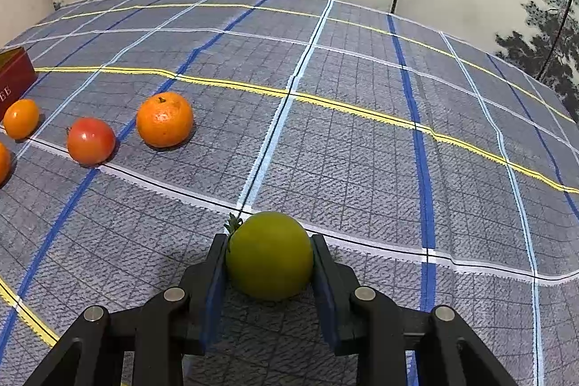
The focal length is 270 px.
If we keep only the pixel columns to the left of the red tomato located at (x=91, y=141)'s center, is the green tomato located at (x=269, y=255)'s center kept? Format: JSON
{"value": "no"}
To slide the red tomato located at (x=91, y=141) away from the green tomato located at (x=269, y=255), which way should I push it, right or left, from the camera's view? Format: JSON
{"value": "left"}
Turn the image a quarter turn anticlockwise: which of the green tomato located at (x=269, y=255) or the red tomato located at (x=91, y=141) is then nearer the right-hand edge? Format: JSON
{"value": "the green tomato"}
